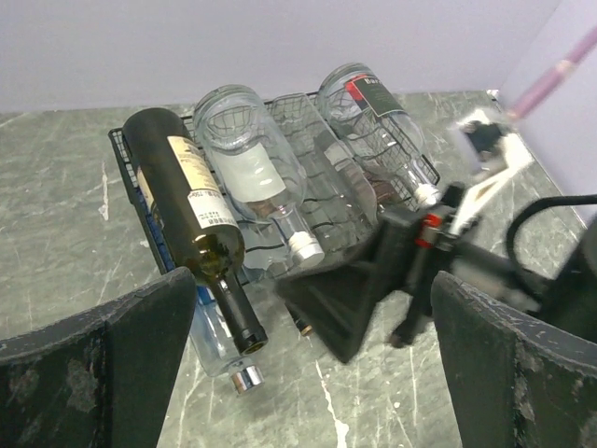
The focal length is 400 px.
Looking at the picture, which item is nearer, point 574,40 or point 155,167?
point 155,167

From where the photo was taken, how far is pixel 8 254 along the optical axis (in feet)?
1.742

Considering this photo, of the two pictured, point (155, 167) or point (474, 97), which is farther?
point (474, 97)

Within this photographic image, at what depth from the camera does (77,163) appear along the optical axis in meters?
0.621

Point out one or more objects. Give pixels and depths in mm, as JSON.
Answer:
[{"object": "white label", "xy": [246, 154], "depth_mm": 513}, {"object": "wine rack", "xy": [122, 155], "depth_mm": 474}, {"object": "wine bottle", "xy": [188, 198], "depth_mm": 403}, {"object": "table", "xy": [29, 206], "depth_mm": 571}]

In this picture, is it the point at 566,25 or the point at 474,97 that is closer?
the point at 566,25

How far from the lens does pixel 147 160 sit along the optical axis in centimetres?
43.3

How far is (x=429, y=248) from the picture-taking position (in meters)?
0.222

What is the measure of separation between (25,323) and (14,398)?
0.514 m

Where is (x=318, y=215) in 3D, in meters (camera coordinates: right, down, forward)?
(0.026, -0.011, 0.507)

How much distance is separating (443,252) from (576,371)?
0.161 m

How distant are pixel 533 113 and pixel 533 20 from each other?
0.195m

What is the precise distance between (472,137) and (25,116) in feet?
2.252

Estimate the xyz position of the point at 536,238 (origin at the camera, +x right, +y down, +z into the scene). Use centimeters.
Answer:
(43.7, 2.6, 70.3)

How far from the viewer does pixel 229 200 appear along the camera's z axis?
47.4 cm

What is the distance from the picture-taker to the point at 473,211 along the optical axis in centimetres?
22.5

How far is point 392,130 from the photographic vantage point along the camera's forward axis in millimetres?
507

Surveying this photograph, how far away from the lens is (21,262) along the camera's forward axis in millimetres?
528
